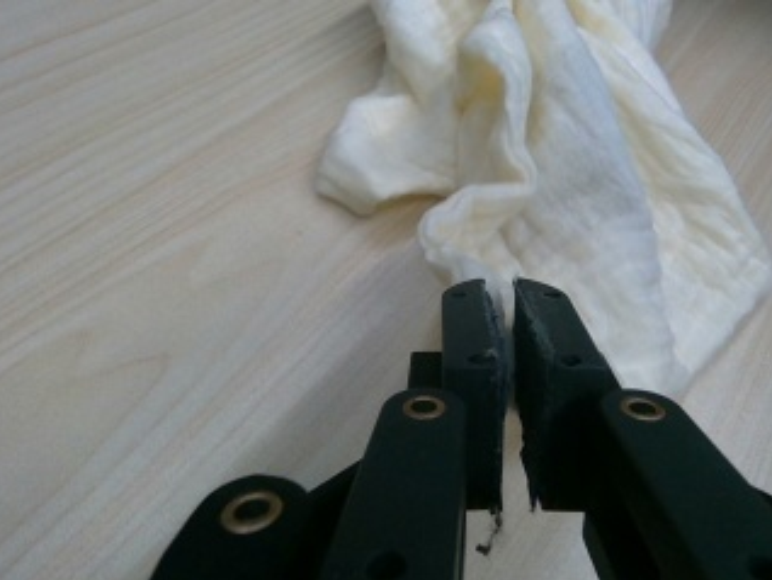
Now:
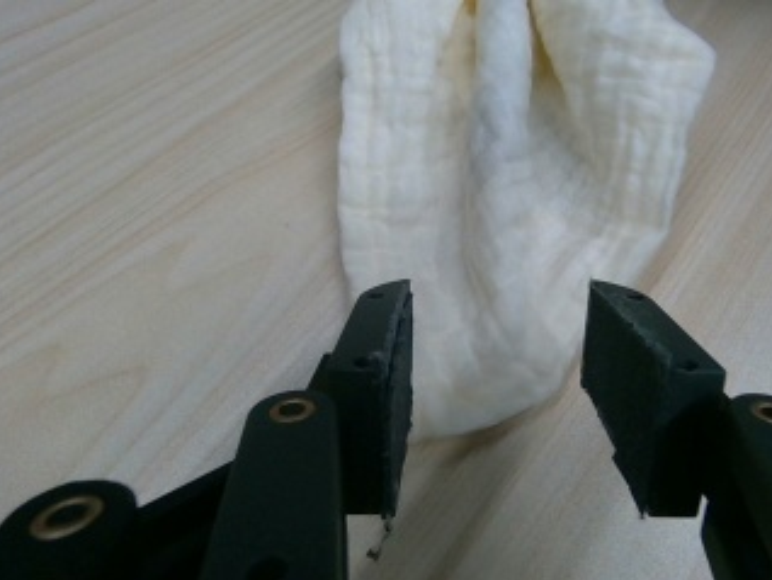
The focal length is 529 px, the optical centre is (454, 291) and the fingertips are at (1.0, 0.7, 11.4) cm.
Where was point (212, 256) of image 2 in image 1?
[230, 257]
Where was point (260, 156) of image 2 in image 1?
[275, 169]
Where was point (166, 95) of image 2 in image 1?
[187, 108]
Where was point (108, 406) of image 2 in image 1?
[134, 388]
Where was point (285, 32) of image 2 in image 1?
[299, 56]
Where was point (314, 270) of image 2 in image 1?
[324, 274]
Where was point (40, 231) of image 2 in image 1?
[68, 227]
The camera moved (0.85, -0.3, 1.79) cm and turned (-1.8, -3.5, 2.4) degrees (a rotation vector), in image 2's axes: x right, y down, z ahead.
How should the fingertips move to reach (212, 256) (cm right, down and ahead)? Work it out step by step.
Match in image 1: (230, 257)
Lens distortion: small
Without the rotation = (230, 257) rotated by (1.8, 3.5, -2.4) degrees = (265, 250)
Disparity in x = 265 - 212 = 53 px
Pixels from centre = 265 - 454 = -189 px
Depth = (focal length * move right - pixels from centre * move ahead) / disparity = (529 * 0.85 - (-189) * 1.79) / 53 = (449.65 - (-338.31)) / 53 = 787.96 / 53 = 14.9 cm
Right of the camera = (x - centre x) * depth / focal length = (212 - 454) * 14.9 / 529 = -6.8 cm
Down from the camera = (y - centre y) * depth / focal length = (256 - 291) * 14.9 / 529 = -1.0 cm
Offset = (right, down, depth) - fingertips = (-6.8, -1.0, 14.9) - (1.0, 0.7, 11.4) = (-7.8, -1.7, 3.5) cm
If I closed now, would that point be between the fingertips? no
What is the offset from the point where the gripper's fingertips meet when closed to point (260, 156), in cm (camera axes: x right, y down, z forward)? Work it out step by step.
Match in image 1: (275, 169)
Lens distortion: small
Without the rotation = (275, 169) rotated by (1.8, 3.5, -2.4) degrees = (304, 161)
Disparity in x = 304 - 260 = 44 px
Pixels from centre = 304 - 454 = -150 px
Depth = (focal length * move right - pixels from centre * move ahead) / disparity = (529 * 0.85 - (-150) * 1.79) / 44 = (449.65 - (-268.5)) / 44 = 718.15 / 44 = 16.3 cm
Right of the camera = (x - centre x) * depth / focal length = (260 - 454) * 16.3 / 529 = -6.0 cm
Down from the camera = (y - centre y) * depth / focal length = (156 - 291) * 16.3 / 529 = -4.2 cm
Offset = (right, down, depth) - fingertips = (-6.0, -4.2, 16.3) - (1.0, 0.7, 11.4) = (-7.0, -4.9, 4.9) cm
If I closed now, would that point be between the fingertips? no
